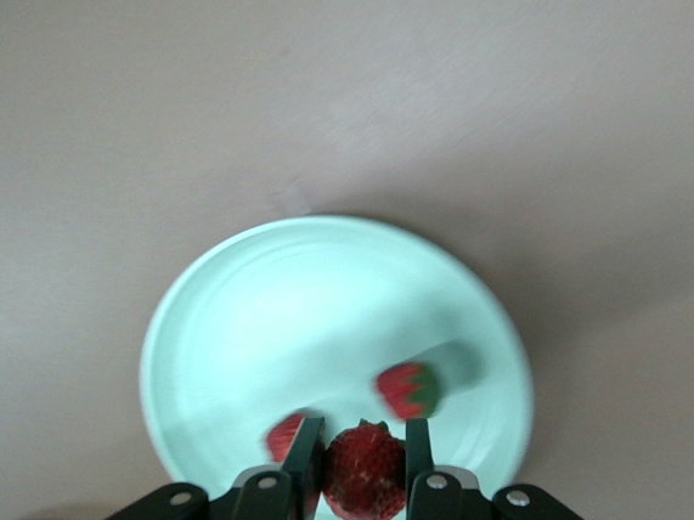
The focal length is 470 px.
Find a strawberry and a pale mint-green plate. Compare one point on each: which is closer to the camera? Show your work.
Strawberry: pixel (362, 490), depth ≈ 14.0 cm
Pale mint-green plate: pixel (285, 320), depth ≈ 25.0 cm
Compare the depths: 14.0 < 25.0
Closer to the camera: strawberry
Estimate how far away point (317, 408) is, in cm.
26.1
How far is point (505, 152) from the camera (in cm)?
22.8
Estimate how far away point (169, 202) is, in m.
0.247
